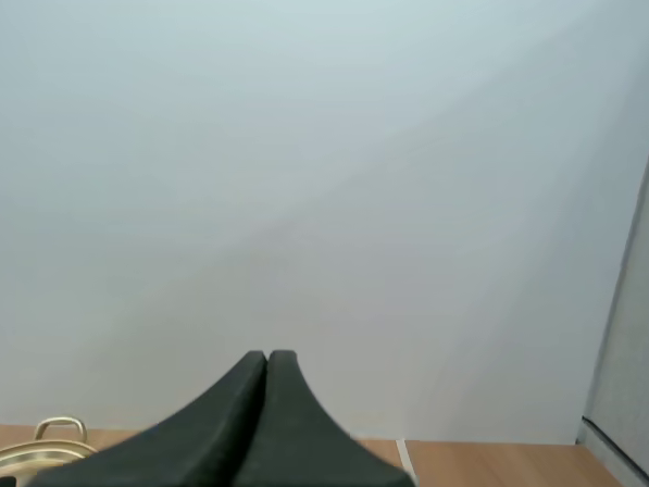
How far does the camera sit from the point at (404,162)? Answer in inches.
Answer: About 19.6 in from the camera.
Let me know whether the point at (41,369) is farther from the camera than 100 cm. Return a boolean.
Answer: False
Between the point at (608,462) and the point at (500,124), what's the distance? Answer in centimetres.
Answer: About 47.1 cm apart.
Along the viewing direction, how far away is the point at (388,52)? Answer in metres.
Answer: Approximately 0.468 m.
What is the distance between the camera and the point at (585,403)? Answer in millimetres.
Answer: Maybe 591 mm.
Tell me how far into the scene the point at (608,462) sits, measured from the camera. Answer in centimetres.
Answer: 55.9 cm.
